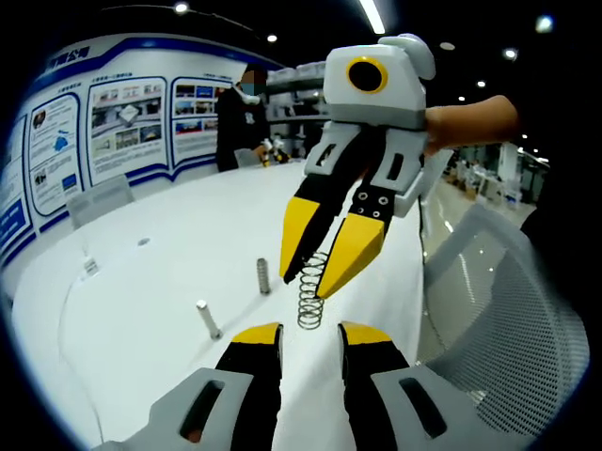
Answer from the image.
What distance separates the spot at (232, 178) from the camera?
A: 50.1 centimetres B: 12.3 centimetres C: 101.1 centimetres D: 24.9 centimetres
C
What distance separates the spot at (392, 301) from the camera?
A: 26.2 centimetres B: 15.7 centimetres
A
What distance separates the spot at (171, 223) from the camera?
A: 49.1 centimetres B: 29.8 centimetres
A
What distance separates the spot at (284, 116) from the camera?
A: 427.9 centimetres B: 226.5 centimetres
B
